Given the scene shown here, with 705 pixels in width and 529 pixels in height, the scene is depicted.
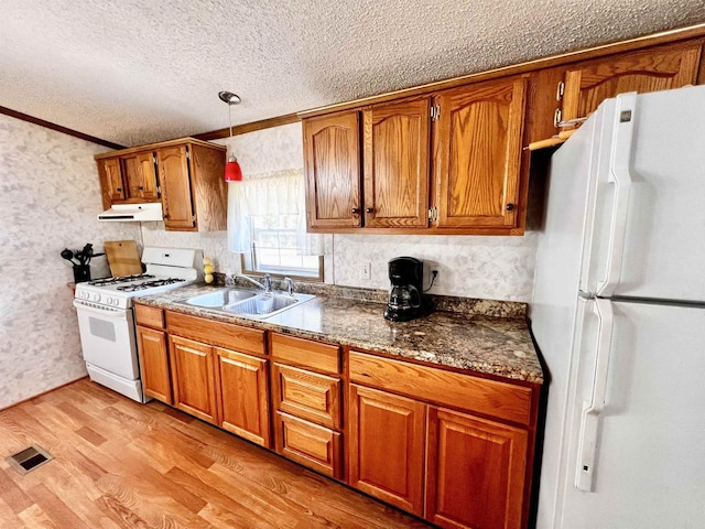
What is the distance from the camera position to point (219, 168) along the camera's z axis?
2.60 metres

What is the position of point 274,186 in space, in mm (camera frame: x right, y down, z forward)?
(-602, -602, 2346)

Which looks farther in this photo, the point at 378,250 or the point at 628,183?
the point at 378,250

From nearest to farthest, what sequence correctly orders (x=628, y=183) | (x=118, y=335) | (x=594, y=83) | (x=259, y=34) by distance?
(x=628, y=183) → (x=594, y=83) → (x=259, y=34) → (x=118, y=335)

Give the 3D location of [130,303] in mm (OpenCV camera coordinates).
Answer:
(-1726, 304, 2354)

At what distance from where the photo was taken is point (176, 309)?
6.86 ft

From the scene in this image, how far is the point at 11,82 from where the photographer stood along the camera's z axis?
6.68 ft

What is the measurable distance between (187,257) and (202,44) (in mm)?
1929

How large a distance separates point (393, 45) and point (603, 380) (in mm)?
1476

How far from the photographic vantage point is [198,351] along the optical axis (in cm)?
206

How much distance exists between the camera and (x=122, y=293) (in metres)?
2.36

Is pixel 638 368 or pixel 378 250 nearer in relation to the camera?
pixel 638 368

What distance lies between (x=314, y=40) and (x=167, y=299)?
6.44ft

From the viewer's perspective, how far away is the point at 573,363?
2.73 feet

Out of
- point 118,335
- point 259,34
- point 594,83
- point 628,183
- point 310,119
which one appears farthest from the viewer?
point 118,335

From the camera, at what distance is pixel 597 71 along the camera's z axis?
1.16 meters

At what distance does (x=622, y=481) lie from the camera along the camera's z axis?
79cm

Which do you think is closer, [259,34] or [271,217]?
[259,34]

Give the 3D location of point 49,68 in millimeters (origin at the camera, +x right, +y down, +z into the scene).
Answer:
(-1856, -1196, 1852)

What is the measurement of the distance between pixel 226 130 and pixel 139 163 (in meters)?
0.86

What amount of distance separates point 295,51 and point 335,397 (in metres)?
1.73

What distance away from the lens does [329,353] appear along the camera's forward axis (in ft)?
5.03

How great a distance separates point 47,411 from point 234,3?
3.28m
